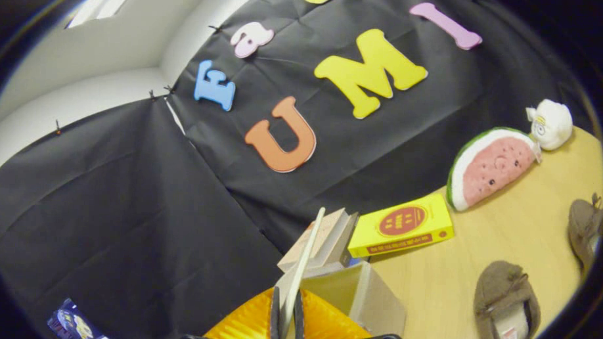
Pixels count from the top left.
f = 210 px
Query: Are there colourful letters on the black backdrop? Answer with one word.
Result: Yes
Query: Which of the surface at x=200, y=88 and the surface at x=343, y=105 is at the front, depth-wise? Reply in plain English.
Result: The surface at x=343, y=105 is closer to the camera.
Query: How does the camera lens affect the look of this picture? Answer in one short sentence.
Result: The wide-angle lens gives a curved view with dark corners.
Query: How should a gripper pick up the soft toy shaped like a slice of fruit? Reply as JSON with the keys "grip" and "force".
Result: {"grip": "close the jaws across its narrow side, near the middle", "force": "gentle to moderate, since it is soft and squashes easily"}
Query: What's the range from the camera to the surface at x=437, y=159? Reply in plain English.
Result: Depth: 670 mm.
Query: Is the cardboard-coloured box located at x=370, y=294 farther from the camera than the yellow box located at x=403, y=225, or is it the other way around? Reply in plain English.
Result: Looks like the yellow box.
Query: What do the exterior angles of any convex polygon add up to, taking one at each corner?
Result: 360 degrees
